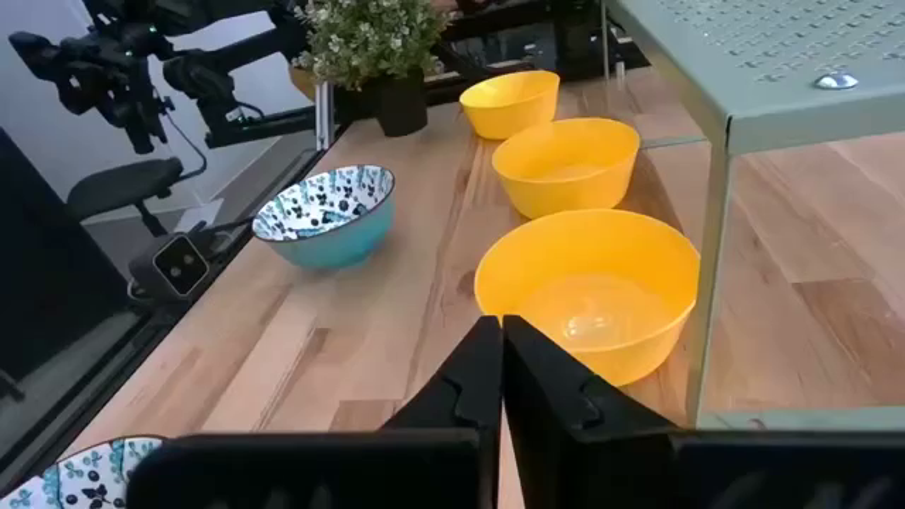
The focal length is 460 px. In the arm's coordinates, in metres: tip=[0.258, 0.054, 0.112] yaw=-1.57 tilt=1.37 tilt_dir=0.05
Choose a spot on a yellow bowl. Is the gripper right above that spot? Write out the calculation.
Yellow bowl: pixel (588, 270)
Spot straight below the gripper: below the picture
Offset right in the picture ~ 0.047 m
Offset up in the picture ~ 0.167 m
Picture right, in the arm's axes = (cos(yaw), sin(yaw)) = (cos(-1.57), sin(-1.57)) = (0.001, -1.000)
Picture up, in the arm's axes = (-sin(yaw), cos(yaw)) = (1.000, 0.001)
Move = offset right * picture right + offset up * picture up = 0.047 * (0.001, -1.000) + 0.167 * (1.000, 0.001) = (0.167, -0.047) m
Goal = tip + move = (0.258, 0.054) + (0.167, -0.047) = (0.425, 0.007) m
Distance to move = sqrt(0.167**2 + (-0.047)**2) = 0.173 m
Lined up (within 0.02 m)? 0.173 >= 0.02, so no
